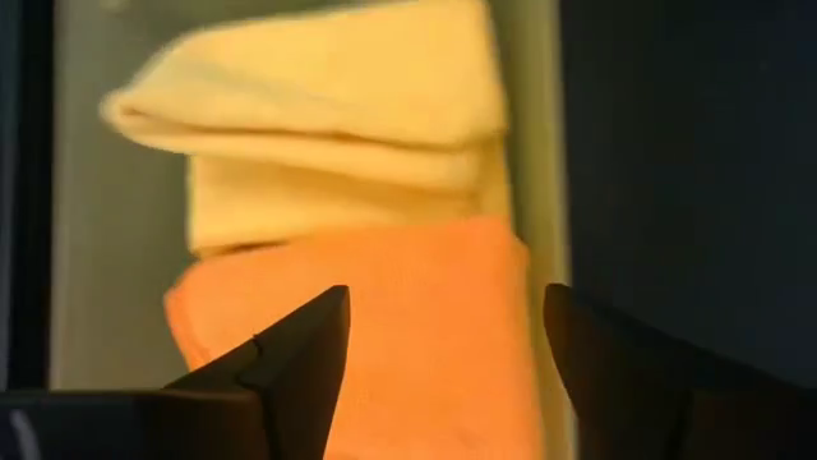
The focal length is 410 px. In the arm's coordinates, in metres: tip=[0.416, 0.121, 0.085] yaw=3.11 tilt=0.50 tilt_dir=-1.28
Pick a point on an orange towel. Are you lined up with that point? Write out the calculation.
Orange towel: pixel (438, 401)
Going straight down, the gripper lands at: (463, 298)
Gap right in the image ≈ -0.011 m
Gap up in the image ≈ -0.041 m
Image right, in the arm's axes = (cos(yaw), sin(yaw)) = (cos(3.11), sin(3.11)) = (-1.000, 0.032)
Image up, in the arm's axes = (-sin(yaw), cos(yaw)) = (-0.032, -1.000)
Move = gap right * image right + gap up * image up = -0.011 * (-1.000, 0.032) + (-0.041) * (-0.032, -1.000) = (0.012, 0.041) m
Target = tip + move = (0.416, 0.121) + (0.012, 0.041) = (0.428, 0.162) m
Distance to move = sqrt(0.012^2 + 0.041^2) = 0.043 m
Lined up (within 0.02 m)? 0.043 >= 0.02, so no
